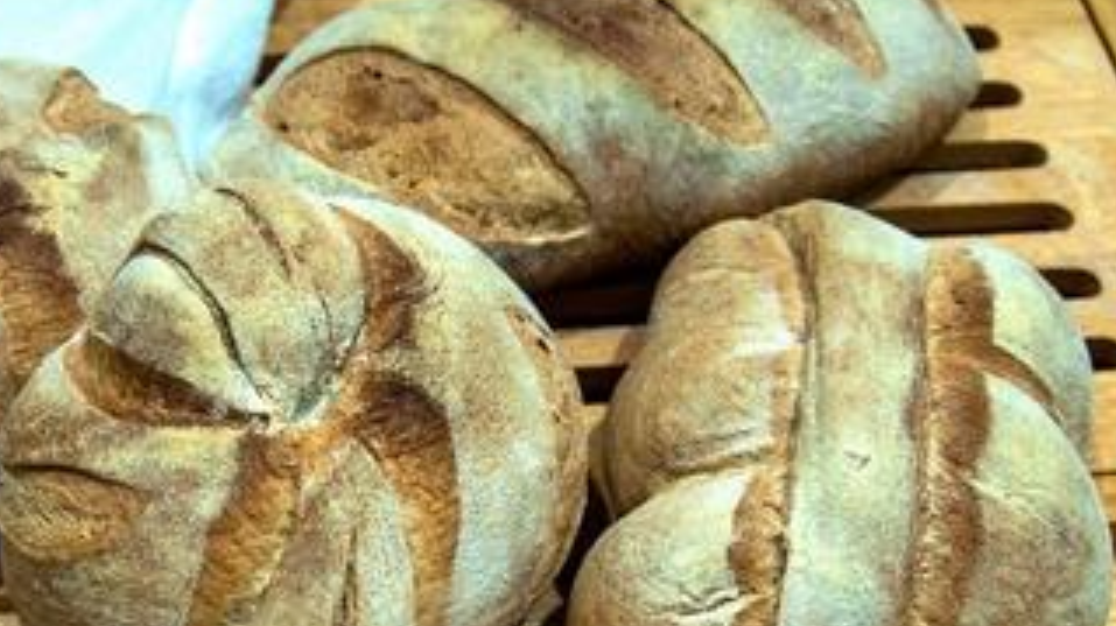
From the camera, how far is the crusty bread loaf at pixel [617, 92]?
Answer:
695 mm
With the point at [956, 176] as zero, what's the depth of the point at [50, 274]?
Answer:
-110 mm
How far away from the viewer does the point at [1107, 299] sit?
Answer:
720 mm
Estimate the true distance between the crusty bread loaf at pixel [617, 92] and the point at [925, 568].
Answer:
154 mm
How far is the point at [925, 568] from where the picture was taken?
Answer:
603 mm
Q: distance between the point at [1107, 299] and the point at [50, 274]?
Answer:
267 mm
